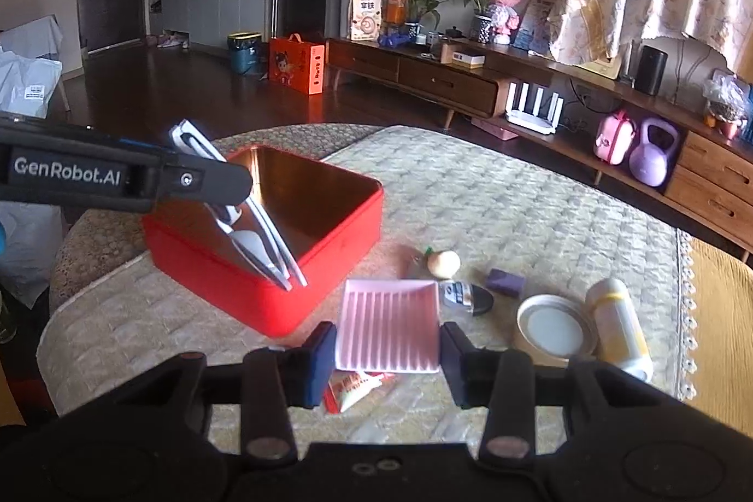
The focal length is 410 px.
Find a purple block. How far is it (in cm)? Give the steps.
Location: (505, 283)
Edges: (485, 277), (523, 289)
Span in the image = sqrt((523 - 485)^2 + (289 - 277)^2) = 40 px
Physical span ≈ 3.9 cm
Distance = focal length * physical span / span in the image = 410 * 3.9 / 40 = 40.0 cm
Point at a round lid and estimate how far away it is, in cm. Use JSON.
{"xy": [556, 327], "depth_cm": 32.8}
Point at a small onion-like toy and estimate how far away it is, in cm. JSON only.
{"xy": [443, 262], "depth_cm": 38.4}
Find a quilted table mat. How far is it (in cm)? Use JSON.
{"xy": [507, 202], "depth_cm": 52.8}
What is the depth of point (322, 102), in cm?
224.1
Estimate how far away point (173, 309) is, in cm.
32.8
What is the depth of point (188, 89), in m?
2.429
